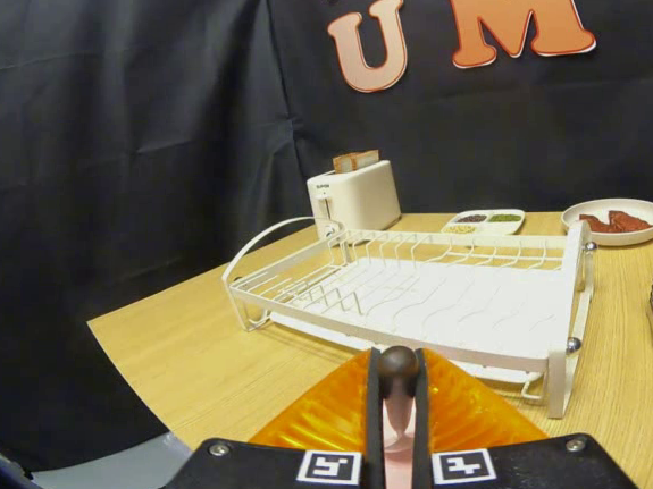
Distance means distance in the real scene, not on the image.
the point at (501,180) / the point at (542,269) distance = 45 cm
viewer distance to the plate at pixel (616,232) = 44 cm
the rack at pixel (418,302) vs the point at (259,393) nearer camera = the point at (259,393)
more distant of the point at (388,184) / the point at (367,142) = the point at (367,142)
